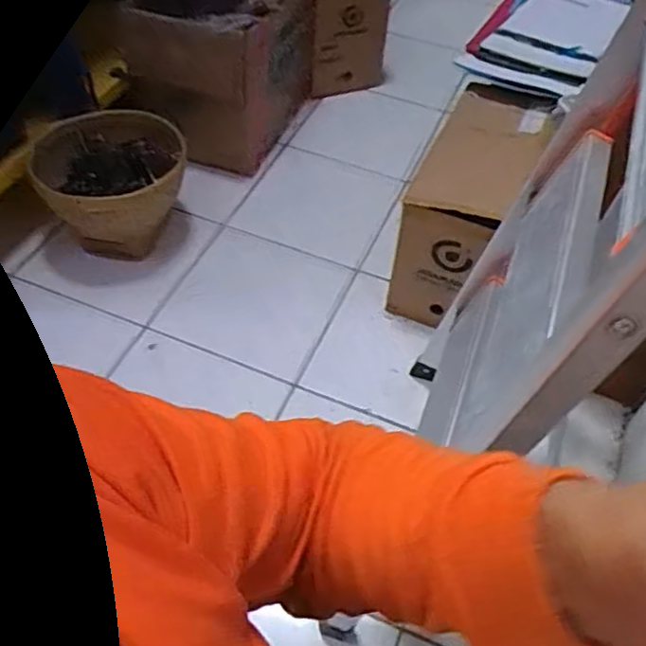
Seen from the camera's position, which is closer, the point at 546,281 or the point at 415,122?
the point at 546,281

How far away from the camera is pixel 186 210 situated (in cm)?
143.6

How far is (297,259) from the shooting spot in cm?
134.3

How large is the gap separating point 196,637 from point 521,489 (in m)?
0.143

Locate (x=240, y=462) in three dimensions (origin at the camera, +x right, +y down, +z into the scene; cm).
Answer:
(-4.1, 6.9, 33.0)

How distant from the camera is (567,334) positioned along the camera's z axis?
0.385 m

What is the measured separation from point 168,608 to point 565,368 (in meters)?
0.255

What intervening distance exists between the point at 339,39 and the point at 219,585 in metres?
1.487

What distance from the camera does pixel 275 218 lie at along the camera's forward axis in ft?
4.558

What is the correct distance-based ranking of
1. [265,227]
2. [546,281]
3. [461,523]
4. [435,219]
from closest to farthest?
[461,523] → [546,281] → [435,219] → [265,227]

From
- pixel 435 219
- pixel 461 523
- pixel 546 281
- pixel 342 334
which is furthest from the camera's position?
pixel 342 334

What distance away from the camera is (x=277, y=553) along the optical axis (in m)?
0.331

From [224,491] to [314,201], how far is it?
1.158 metres

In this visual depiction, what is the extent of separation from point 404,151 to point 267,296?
1.494 ft

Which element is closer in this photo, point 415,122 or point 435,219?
point 435,219

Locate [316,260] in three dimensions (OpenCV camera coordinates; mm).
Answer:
(-12, -125, 1342)

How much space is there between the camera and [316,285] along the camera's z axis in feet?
4.347

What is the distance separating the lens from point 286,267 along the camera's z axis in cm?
134.5

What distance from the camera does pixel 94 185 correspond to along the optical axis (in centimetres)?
116.8

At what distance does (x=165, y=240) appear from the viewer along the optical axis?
135.1 cm

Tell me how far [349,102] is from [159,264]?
2.080 ft

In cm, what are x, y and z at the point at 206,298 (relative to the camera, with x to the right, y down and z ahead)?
(-22.7, -4.7, 130.4)

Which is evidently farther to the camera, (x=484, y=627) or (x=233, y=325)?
(x=233, y=325)
